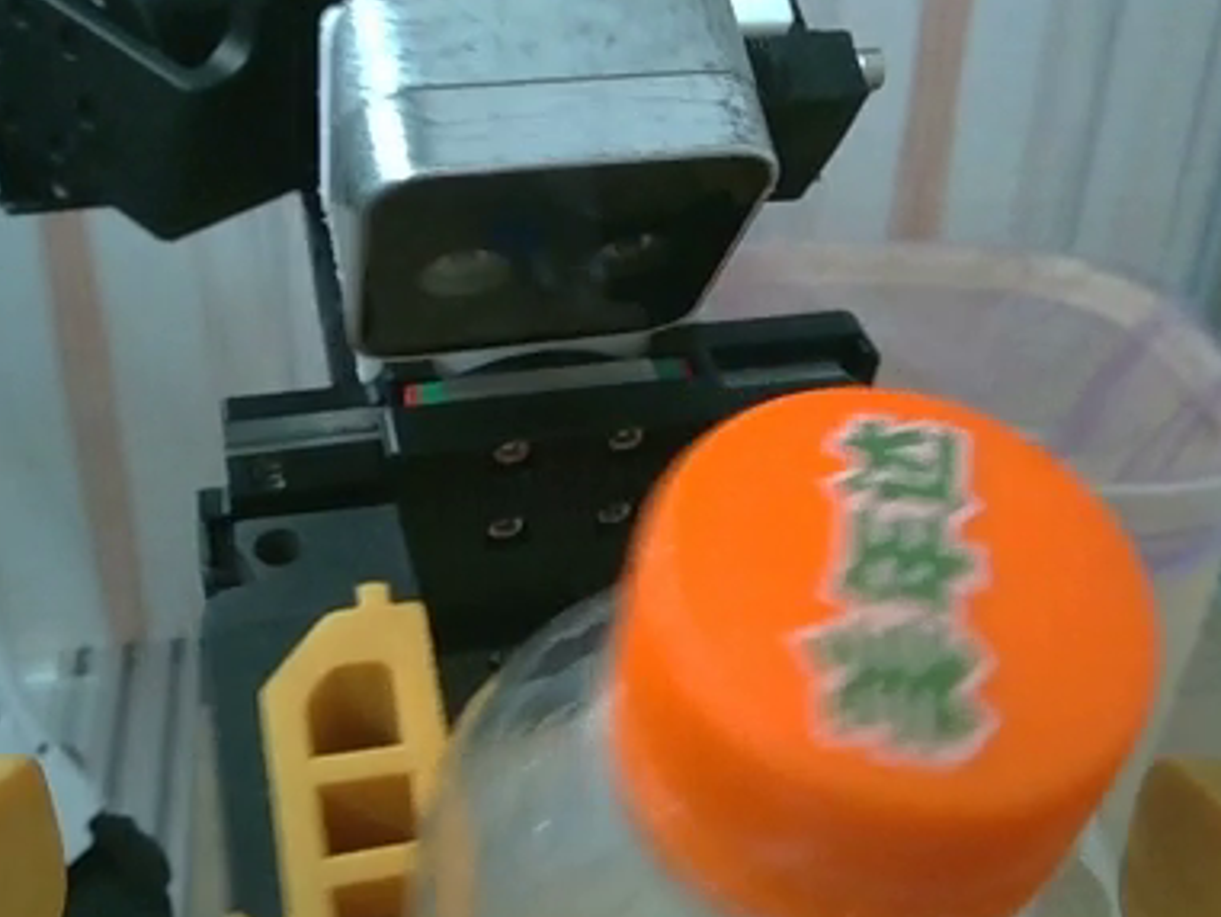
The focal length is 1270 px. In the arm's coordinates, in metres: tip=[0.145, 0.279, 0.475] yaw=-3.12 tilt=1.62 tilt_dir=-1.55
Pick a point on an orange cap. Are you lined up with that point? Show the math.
Orange cap: at (886, 658)
Spot straight below the gripper: (591, 816)
Offset right in the picture ~ 0.015 m
Offset up in the picture ~ -0.015 m, after correcting for the viewing angle (in raw pixels, the point is above the landing spot)
Picture right, in the arm's axes = (cos(yaw), sin(yaw)) = (cos(-3.12), sin(-3.12)) = (-1.000, -0.022)
Picture up, in the arm's axes = (-sin(yaw), cos(yaw)) = (0.022, -1.000)
Move = offset right * picture right + offset up * picture up = 0.015 * (-1.000, -0.022) + (-0.015) * (0.022, -1.000) = (-0.015, 0.015) m
Target = tip + move = (0.145, 0.279) + (-0.015, 0.015) = (0.130, 0.294) m
Distance to move = sqrt((-0.015)**2 + 0.015**2) = 0.021 m
Lined up (within 0.02 m)? 0.021 >= 0.02, so no
